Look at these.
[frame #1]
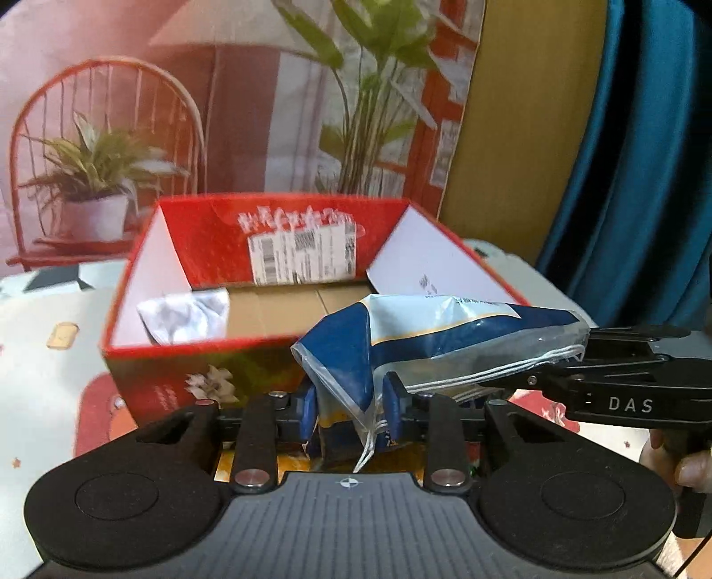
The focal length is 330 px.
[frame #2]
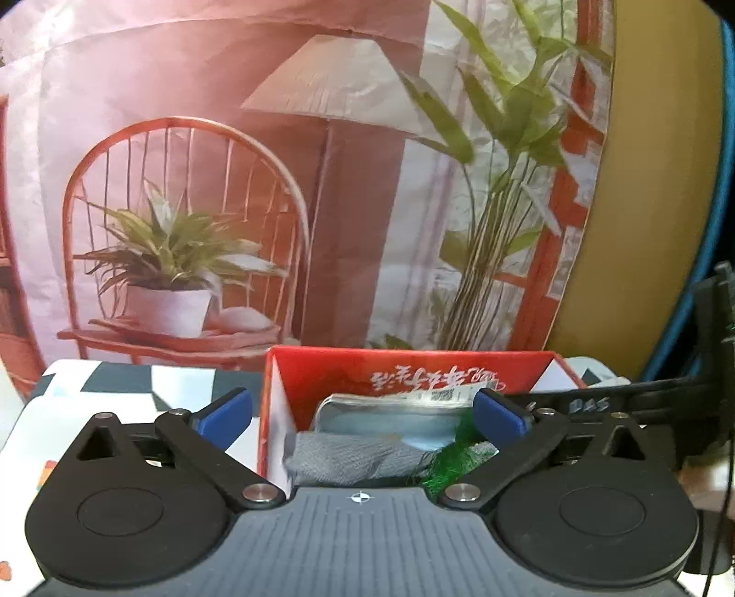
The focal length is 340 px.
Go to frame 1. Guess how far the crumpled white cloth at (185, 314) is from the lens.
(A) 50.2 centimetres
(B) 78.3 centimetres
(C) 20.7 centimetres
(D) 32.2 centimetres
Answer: C
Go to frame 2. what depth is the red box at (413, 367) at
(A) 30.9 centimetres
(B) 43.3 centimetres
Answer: A
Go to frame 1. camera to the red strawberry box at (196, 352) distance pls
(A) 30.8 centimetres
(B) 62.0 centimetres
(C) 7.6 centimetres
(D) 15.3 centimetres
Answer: D
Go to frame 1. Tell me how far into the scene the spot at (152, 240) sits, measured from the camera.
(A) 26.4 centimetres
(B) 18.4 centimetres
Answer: A
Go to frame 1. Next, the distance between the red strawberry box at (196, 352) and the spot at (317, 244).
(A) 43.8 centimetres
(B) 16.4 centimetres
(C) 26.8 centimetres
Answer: C
